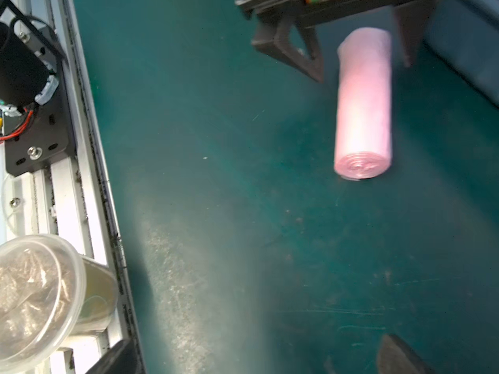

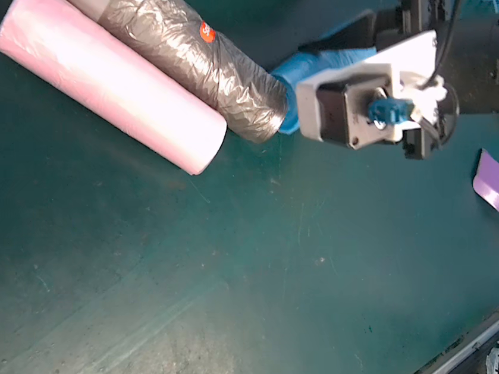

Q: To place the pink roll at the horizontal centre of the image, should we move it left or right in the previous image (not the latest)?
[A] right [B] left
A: [B] left
